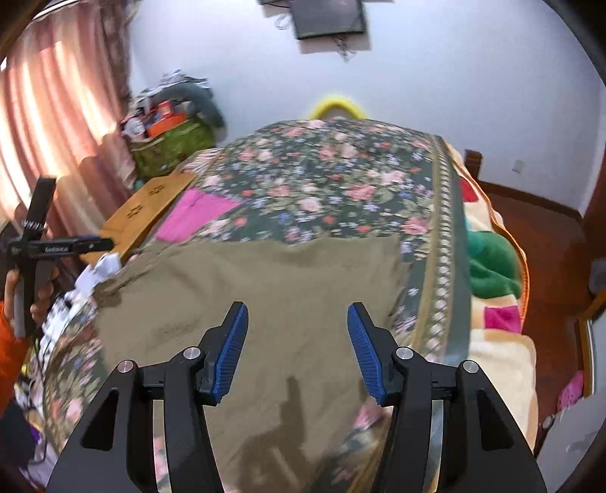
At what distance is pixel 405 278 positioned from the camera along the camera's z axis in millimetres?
278

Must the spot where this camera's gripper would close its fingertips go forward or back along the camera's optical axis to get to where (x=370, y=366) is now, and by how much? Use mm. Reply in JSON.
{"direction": "back", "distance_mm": 53}

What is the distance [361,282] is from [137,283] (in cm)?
31.3

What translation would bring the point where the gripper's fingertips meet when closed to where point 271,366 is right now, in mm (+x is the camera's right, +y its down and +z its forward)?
(-25, 75, 79)

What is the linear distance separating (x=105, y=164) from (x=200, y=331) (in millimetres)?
1828

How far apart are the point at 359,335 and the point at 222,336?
0.058 metres

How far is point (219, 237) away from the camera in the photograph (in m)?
0.379

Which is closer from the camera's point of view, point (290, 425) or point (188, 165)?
point (290, 425)

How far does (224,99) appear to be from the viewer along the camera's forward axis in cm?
139.1

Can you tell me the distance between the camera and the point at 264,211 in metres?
0.391

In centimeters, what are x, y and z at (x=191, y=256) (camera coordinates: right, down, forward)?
(-15.2, 0.7, 31.5)

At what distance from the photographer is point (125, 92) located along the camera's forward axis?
4.054 feet

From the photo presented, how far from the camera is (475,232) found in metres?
0.285

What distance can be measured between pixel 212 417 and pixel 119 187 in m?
1.873

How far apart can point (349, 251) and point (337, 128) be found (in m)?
0.502

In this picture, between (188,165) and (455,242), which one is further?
(188,165)

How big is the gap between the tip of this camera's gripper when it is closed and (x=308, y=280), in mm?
161

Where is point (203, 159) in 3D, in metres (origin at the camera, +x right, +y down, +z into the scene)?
(-0.438, -0.433, 0.989)

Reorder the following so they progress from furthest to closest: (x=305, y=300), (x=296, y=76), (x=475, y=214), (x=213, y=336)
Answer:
(x=296, y=76) > (x=475, y=214) > (x=305, y=300) > (x=213, y=336)

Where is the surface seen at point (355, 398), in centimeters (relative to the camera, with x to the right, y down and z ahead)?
(5.3, 13.3, 17.8)

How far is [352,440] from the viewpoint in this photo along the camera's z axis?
14.8 centimetres

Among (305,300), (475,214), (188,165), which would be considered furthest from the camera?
(188,165)

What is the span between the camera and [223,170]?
667 mm

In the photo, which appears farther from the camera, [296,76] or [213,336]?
[296,76]

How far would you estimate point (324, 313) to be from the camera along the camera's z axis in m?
0.253

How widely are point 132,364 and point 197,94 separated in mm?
1767

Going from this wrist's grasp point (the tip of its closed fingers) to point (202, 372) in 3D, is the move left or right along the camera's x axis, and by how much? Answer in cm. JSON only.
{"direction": "left", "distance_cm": 3.3}
